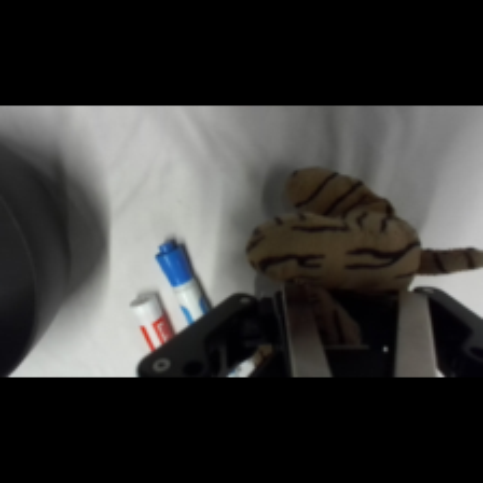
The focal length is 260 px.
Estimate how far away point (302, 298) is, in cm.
10.5
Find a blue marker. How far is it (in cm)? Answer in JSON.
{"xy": [182, 279], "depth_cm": 17.4}
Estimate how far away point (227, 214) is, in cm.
17.4
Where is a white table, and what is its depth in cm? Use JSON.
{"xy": [216, 173], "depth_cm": 16.6}
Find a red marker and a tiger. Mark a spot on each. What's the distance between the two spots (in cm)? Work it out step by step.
Red marker: at (152, 320), depth ~ 18.4 cm
Tiger: at (337, 240), depth ~ 11.3 cm
Gap in the image plane ~ 11.9 cm
Depth gap = 18.4 - 11.3 = 7.1 cm
Distance = sqrt(gap in the image plane**2 + depth gap**2) = sqrt(11.9**2 + 7.1**2) = 13.9 cm
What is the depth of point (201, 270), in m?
0.19
